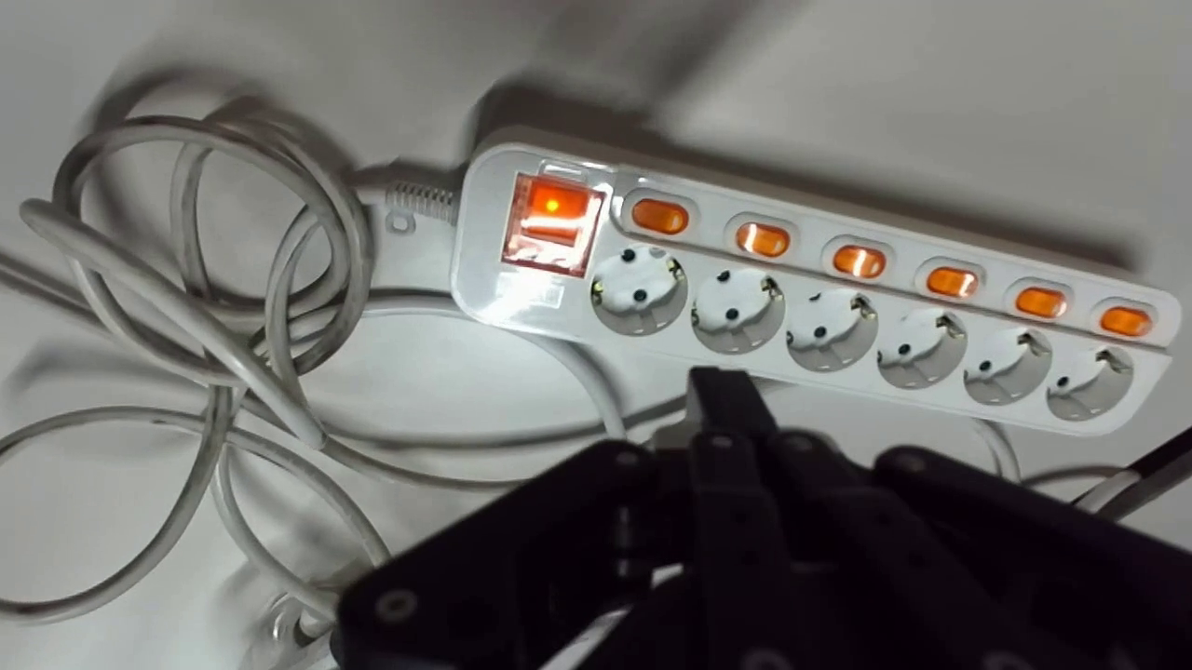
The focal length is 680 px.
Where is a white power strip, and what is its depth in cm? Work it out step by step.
Pixel: (627, 252)
Edges: (794, 382), (833, 201)
Apparent size = √((833 − 794)² + (382 − 201)²) = 185 px
Real size ≈ 7.9 cm
Distance from the camera = focal length × real size / apparent size = 680 × 7.9 / 185 = 29.0 cm
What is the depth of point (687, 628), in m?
0.085
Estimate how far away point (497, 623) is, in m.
0.086
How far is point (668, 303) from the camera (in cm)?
28.8
